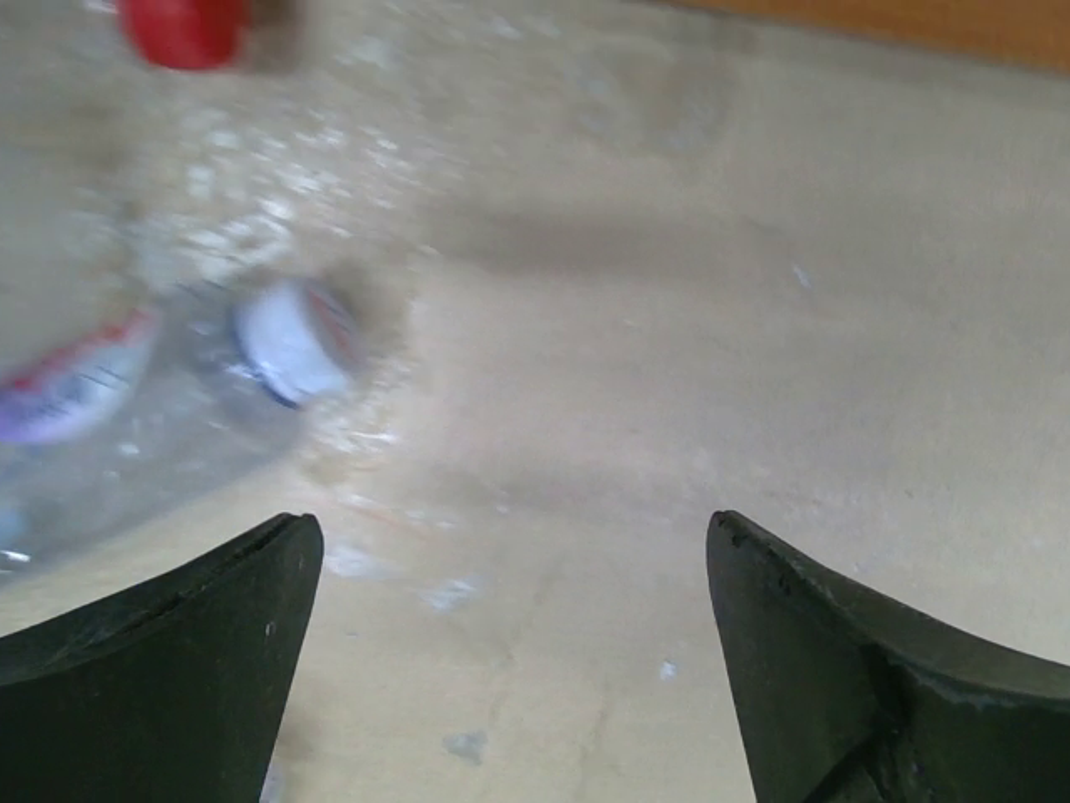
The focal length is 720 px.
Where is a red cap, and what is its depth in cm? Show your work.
Position in the image: (184, 32)
Edges: (126, 35), (241, 35)
Apparent size = 241 - 126 = 115 px
Actual size ~ 2.5 cm
Depth = focal length * actual size / apparent size = 720 * 2.5 / 115 = 15.7 cm
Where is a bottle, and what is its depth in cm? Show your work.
Position in the image: (159, 405)
Edges: (29, 367), (114, 532)
Apparent size = sqrt((114 - 29)**2 + (532 - 367)**2) = 186 px
Actual size ~ 6.2 cm
Depth = focal length * actual size / apparent size = 720 * 6.2 / 186 = 24.0 cm
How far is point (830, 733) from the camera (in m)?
0.09
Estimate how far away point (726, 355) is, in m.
0.23
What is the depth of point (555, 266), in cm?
22.1
